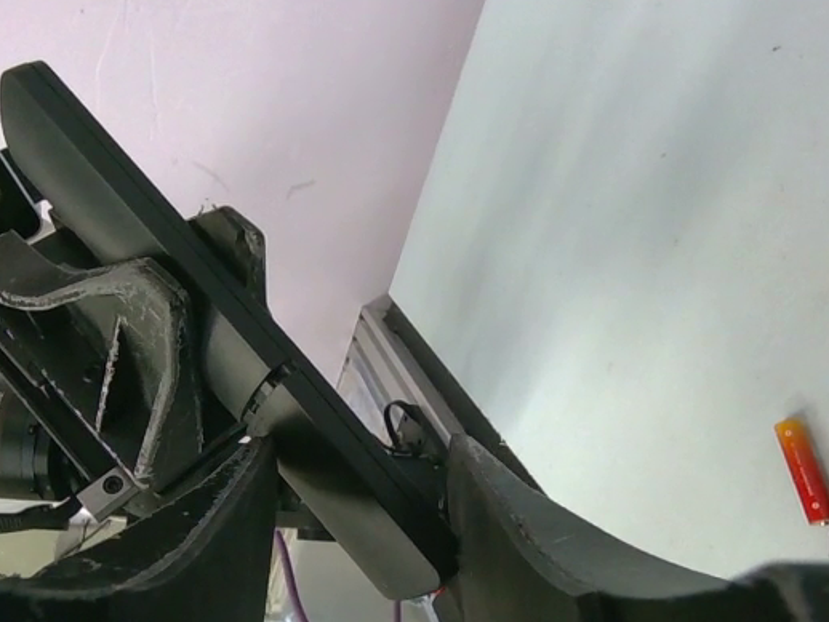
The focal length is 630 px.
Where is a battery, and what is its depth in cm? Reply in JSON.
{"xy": [807, 477], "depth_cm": 25.1}
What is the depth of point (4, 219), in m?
0.237
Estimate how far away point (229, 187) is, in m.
0.656
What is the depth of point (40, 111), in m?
0.142
